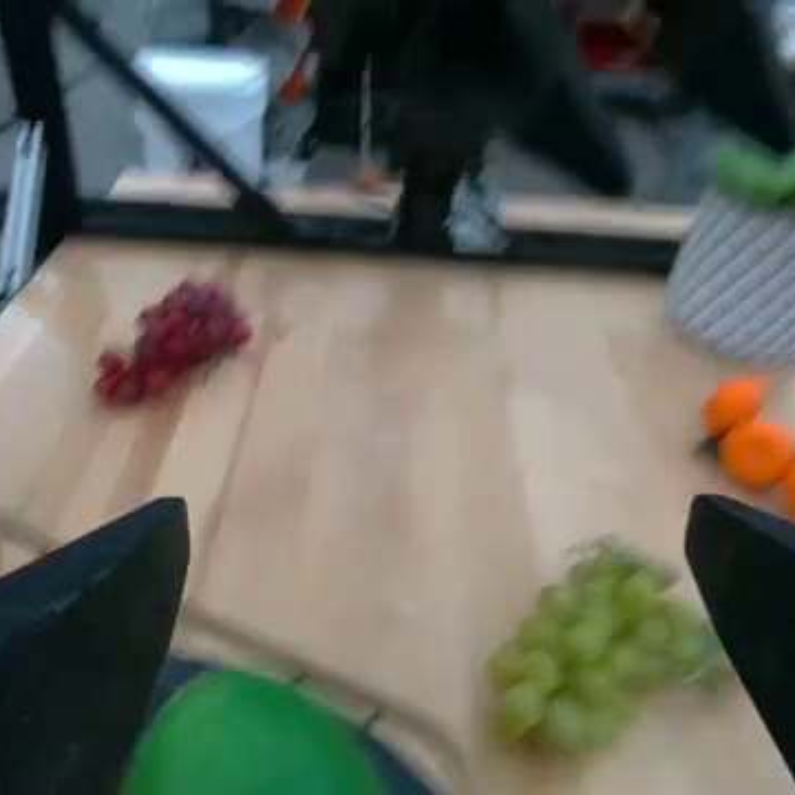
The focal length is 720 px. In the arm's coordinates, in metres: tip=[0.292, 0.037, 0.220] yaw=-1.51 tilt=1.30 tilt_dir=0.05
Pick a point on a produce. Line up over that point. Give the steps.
Produce: at (608, 643)
Spot straight below the gripper: below the image
Error right in the image ≈ 0.107 m
Error up in the image ≈ 0.122 m
Image right, in the arm's axes = (cos(yaw), sin(yaw)) = (cos(-1.51), sin(-1.51)) = (0.061, -0.998)
Image up, in the arm's axes = (-sin(yaw), cos(yaw)) = (0.998, 0.061)
Move = error right · image right + error up · image up = 0.107 · (0.061, -0.998) + 0.122 · (0.998, 0.061) = (0.128, -0.099) m
Target = tip + move = (0.292, 0.037) + (0.128, -0.099) = (0.420, -0.062) m
Distance to move = √(0.128² + (-0.099)²) = 0.162 m
Already lined up (within 0.02 m)? 0.162 ≥ 0.02, so no
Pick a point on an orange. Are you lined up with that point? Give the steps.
Orange: at (758, 442)
Spot straight below the gripper: below the image
Error right in the image ≈ 0.248 m
Error up in the image ≈ 0.277 m
Image right, in the arm's axes = (cos(yaw), sin(yaw)) = (cos(-1.51), sin(-1.51)) = (0.061, -0.998)
Image up, in the arm's axes = (-sin(yaw), cos(yaw)) = (0.998, 0.061)
Move = error right · image right + error up · image up = 0.248 · (0.061, -0.998) + 0.277 · (0.998, 0.061) = (0.292, -0.231) m
Target = tip + move = (0.292, 0.037) + (0.292, -0.231) = (0.584, -0.194) m
Distance to move = √(0.292² + (-0.231)²) = 0.372 m
Lined up (within 0.02 m)? 0.372 ≥ 0.02, so no
